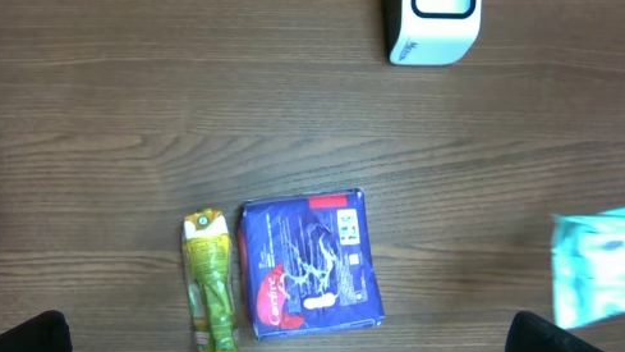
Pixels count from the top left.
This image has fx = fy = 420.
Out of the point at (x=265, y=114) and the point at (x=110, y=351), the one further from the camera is the point at (x=265, y=114).
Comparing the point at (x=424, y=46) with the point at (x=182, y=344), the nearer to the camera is the point at (x=182, y=344).
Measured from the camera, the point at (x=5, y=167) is 40.4 centimetres away.
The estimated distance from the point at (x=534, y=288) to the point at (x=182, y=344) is 38.6 centimetres.
